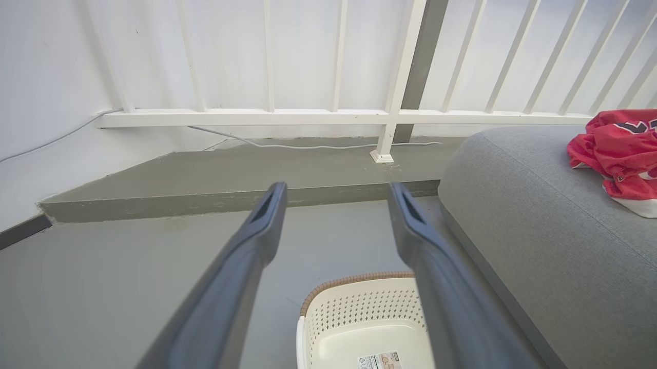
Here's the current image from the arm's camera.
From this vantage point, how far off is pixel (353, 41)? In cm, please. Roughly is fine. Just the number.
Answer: 89
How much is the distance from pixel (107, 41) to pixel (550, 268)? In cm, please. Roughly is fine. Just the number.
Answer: 104
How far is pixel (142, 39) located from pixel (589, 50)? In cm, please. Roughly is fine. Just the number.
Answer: 162
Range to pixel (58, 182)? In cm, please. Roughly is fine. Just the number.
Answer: 62
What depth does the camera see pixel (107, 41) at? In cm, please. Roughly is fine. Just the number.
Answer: 57
